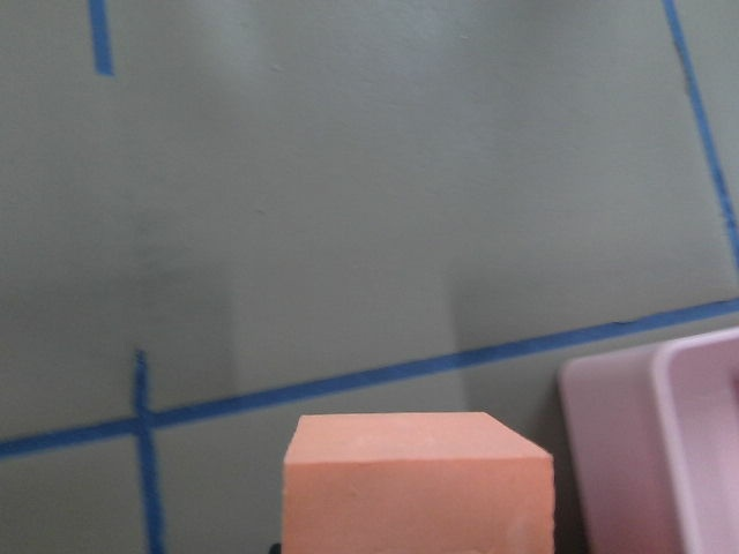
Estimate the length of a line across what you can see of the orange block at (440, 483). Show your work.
True size ≈ 5.9 cm
Edge pixels: (284, 483), (552, 483)
Size in the image = 552 - 284 = 268 px
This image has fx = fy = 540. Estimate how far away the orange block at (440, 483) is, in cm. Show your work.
Distance from the camera = focal length · true size / size in the image = 540 · 5.9 / 268 = 11.9 cm
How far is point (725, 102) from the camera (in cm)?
39.0
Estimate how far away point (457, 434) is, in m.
0.134
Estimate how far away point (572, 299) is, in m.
0.341
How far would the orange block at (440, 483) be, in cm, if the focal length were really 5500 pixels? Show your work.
Distance from the camera = focal length · true size / size in the image = 5500 · 5.9 / 268 = 121.1 cm
